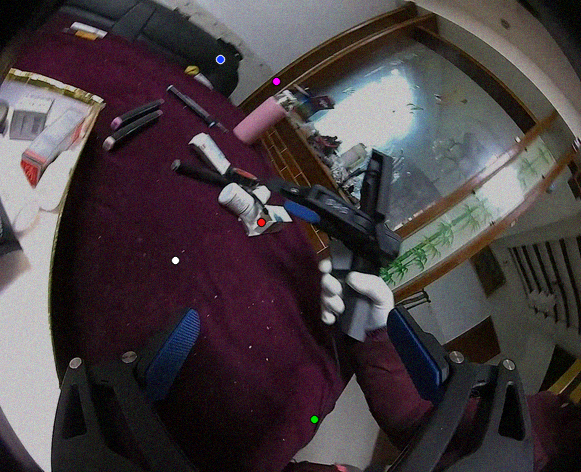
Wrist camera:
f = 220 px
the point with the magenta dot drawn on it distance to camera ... 1.30 metres
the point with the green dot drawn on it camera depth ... 0.22 metres
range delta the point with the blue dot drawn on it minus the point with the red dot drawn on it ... 0.67 metres
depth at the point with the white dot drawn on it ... 0.20 metres
